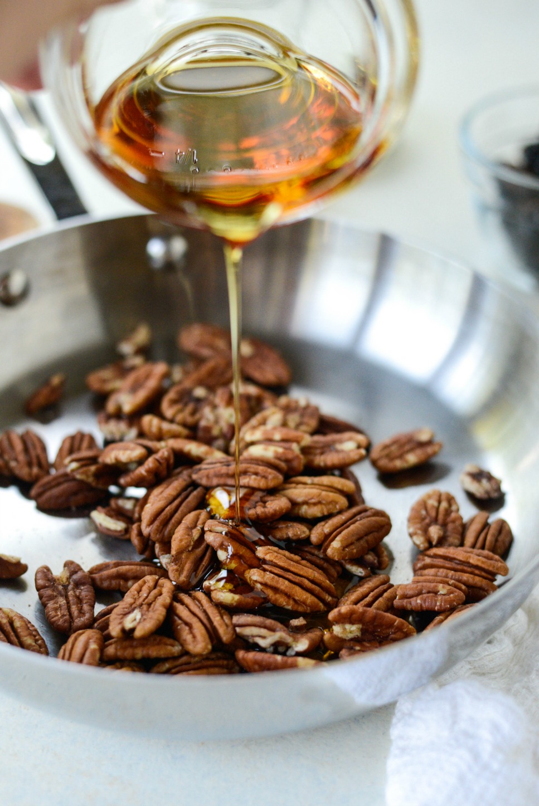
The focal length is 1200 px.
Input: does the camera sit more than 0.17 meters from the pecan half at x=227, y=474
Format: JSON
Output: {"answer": true}
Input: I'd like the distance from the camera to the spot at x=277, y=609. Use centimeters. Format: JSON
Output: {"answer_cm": 36.3}
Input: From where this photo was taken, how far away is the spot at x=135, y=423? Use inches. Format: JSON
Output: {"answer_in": 17.3}
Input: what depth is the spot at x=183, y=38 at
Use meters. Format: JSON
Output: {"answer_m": 0.367}
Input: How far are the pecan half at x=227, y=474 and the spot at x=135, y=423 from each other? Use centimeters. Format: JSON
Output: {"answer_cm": 6.0}
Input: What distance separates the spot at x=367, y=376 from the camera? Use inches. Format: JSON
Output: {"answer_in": 18.3}
